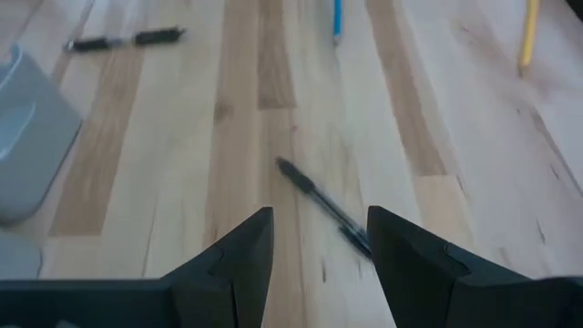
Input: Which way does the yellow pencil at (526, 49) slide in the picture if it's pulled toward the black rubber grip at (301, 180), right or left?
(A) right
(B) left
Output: B
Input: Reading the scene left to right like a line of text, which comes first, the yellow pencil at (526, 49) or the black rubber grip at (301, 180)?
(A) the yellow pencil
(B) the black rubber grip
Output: B
